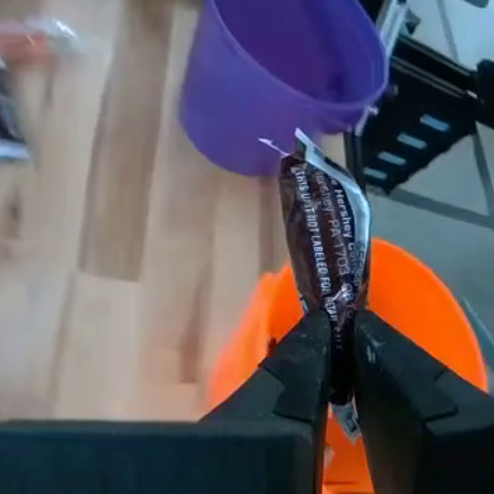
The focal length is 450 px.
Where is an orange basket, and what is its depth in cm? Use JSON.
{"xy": [415, 304], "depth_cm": 28.0}
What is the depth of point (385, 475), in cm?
7.5
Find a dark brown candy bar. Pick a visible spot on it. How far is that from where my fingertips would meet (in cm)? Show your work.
Where the fingertips would meet: at (343, 334), depth ≈ 11.0 cm
Dark brown candy bar: at (321, 194), depth ≈ 11.4 cm
Forward = object depth - fingertip depth = 11.4 - 11.0 = 0.4 cm
Right of the fingertips ≈ -0.5 cm
Down from the fingertips ≈ -3.4 cm
Straight-line distance = √(forward² + right² + down²) = √(0.4² + (-0.5)² + (-3.4)²) = 3.5 cm
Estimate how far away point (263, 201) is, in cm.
38.3
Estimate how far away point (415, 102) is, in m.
0.585
